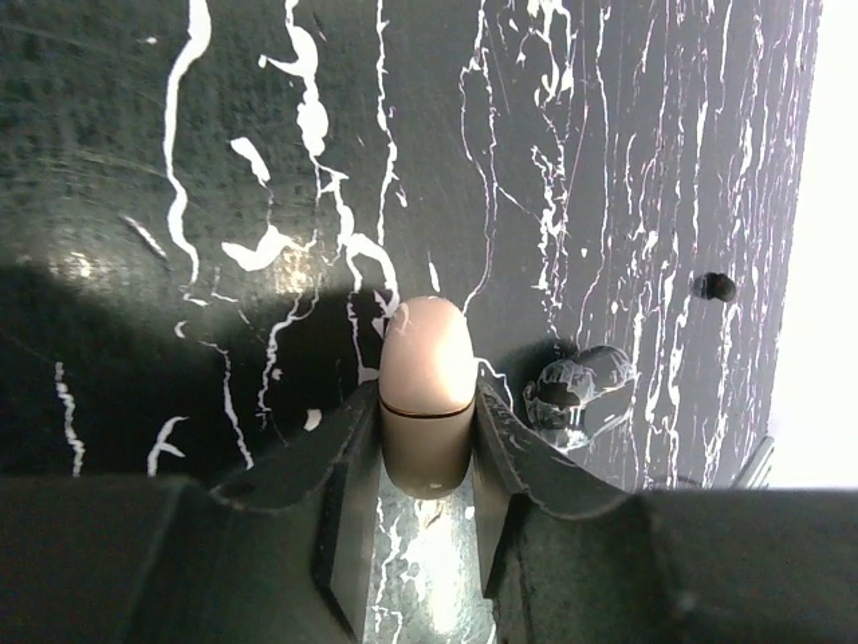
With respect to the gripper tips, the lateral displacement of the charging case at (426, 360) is 0.1 cm right.
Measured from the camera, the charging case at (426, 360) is 11.4 cm away.
